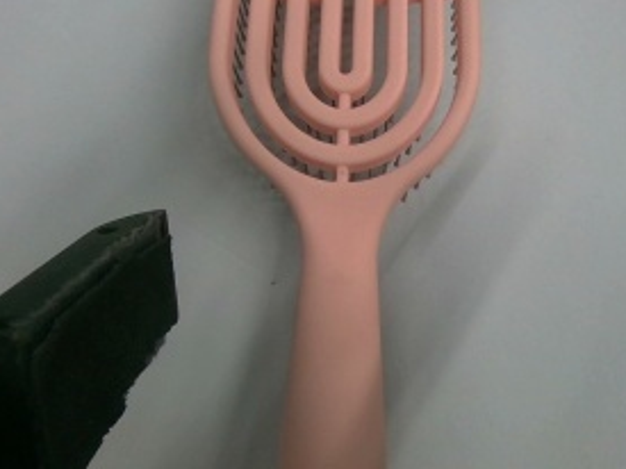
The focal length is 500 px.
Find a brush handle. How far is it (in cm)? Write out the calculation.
Position in the image: (333, 433)
Endpoints: (294, 340), (379, 340)
Apparent span = 379 - 294 = 85 px
Real span ≈ 2.1 cm
Distance = focal length · real span / apparent span = 500 · 2.1 / 85 = 12.4 cm
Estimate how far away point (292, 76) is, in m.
0.13
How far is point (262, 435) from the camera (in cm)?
13.9
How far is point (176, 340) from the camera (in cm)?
14.2
